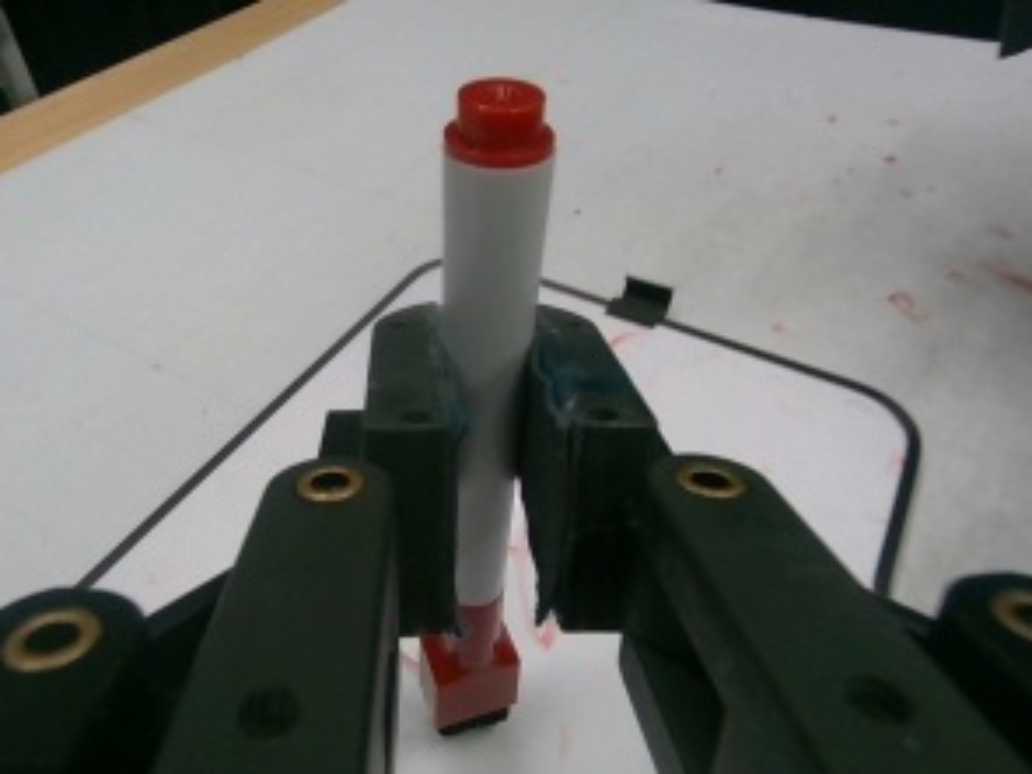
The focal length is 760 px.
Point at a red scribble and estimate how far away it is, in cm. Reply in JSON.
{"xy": [904, 299], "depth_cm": 25.1}
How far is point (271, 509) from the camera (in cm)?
7.2
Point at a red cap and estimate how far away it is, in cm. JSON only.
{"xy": [502, 138], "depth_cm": 8.1}
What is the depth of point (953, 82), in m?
0.36
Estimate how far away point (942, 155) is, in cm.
31.6
